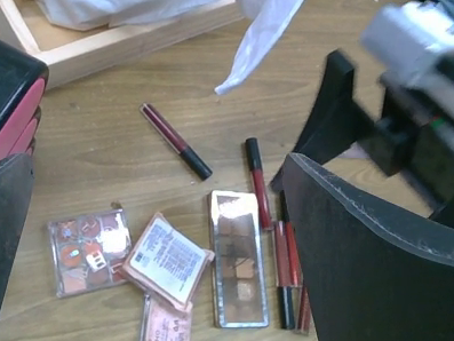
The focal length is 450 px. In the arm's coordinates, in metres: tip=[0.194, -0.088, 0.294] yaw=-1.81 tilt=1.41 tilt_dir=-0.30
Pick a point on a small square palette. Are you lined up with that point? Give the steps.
Small square palette: pixel (93, 243)
Spot straight below the gripper: (56, 285)
Error right in the image: about 0.027 m
Error up in the image: about 0.036 m
Image right, in the arm's axes = (cos(yaw), sin(yaw)) = (cos(-1.81), sin(-1.81)) = (-0.237, -0.972)
Image up, in the arm's axes = (-sin(yaw), cos(yaw)) = (0.972, -0.237)
Move = error right * image right + error up * image up = 0.027 * (-0.237, -0.972) + 0.036 * (0.972, -0.237) = (0.029, -0.035) m
Target = tip + move = (0.194, -0.088) + (0.029, -0.035) = (0.223, -0.123) m
Distance to move = sqrt(0.029^2 + (-0.035)^2) = 0.045 m
Lined up (within 0.02 m)? 0.045 >= 0.02, so no
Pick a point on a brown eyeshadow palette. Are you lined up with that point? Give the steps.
Brown eyeshadow palette: pixel (239, 288)
Spot straight below the gripper: (56, 285)
Error right in the image: about 0.171 m
Error up in the image: about 0.006 m
Image right, in the arm's axes = (cos(yaw), sin(yaw)) = (cos(-1.81), sin(-1.81)) = (-0.237, -0.972)
Image up, in the arm's axes = (-sin(yaw), cos(yaw)) = (0.972, -0.237)
Move = error right * image right + error up * image up = 0.171 * (-0.237, -0.972) + 0.006 * (0.972, -0.237) = (-0.035, -0.168) m
Target = tip + move = (0.194, -0.088) + (-0.035, -0.168) = (0.159, -0.256) m
Distance to move = sqrt((-0.035)^2 + (-0.168)^2) = 0.172 m
Lined up (within 0.02 m)? 0.172 >= 0.02, so no
